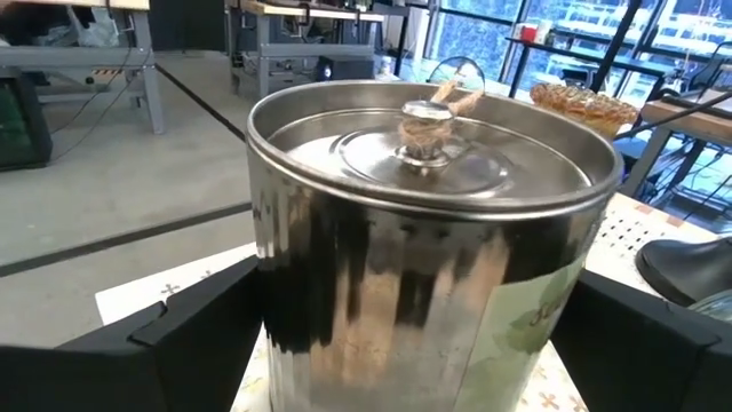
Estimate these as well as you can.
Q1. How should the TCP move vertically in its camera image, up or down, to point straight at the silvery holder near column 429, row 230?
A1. up

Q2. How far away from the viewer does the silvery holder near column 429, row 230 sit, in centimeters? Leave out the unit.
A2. 5.9

